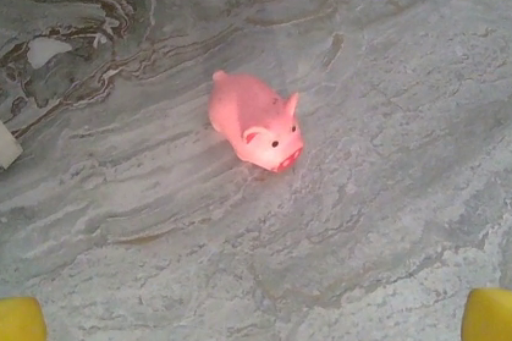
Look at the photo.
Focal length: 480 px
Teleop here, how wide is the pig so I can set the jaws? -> 4.3 cm
